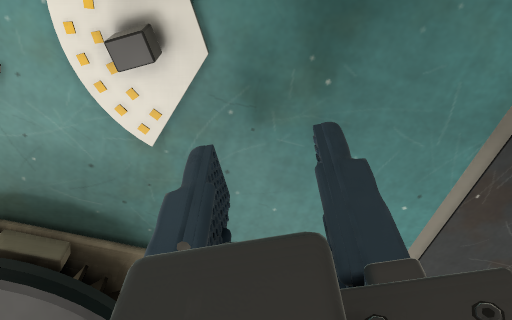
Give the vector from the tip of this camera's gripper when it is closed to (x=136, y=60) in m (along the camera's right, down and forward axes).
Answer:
(-0.056, -0.043, 0.001)

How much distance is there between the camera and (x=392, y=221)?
0.096 metres

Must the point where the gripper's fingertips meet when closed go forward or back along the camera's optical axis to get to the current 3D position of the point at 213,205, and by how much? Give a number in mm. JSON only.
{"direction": "back", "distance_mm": 34}

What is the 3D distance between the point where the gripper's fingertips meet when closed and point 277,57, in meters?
0.052

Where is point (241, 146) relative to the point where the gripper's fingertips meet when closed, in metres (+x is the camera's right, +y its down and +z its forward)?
(-0.013, -0.008, 0.044)

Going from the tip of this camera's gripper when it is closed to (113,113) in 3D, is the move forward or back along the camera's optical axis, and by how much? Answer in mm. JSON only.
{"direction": "forward", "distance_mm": 30}

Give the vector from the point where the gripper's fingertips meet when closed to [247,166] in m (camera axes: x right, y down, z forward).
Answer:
(-0.010, 0.003, 0.051)

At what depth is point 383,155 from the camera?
0.669ft

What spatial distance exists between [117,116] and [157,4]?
60mm

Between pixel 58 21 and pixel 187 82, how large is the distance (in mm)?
61

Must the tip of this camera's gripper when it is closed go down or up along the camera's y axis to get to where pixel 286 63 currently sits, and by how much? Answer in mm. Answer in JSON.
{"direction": "up", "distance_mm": 47}

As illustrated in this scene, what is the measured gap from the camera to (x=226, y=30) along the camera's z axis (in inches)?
6.65

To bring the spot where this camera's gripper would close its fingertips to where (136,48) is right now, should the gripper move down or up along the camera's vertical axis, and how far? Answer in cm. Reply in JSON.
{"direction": "up", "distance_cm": 4.8}

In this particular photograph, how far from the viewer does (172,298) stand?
50mm

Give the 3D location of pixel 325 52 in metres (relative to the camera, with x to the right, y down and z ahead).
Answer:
(0.032, -0.050, 0.174)

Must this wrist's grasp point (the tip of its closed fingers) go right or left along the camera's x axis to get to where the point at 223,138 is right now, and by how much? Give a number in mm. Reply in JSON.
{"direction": "left", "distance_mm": 23}

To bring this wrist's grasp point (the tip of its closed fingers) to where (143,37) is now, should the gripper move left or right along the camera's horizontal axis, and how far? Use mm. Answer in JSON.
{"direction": "left", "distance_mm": 52}

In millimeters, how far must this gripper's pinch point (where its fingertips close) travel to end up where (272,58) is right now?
52

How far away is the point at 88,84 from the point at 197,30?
0.060 m

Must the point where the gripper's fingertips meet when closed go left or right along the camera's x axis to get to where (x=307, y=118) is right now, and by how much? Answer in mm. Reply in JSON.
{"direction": "right", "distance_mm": 21}
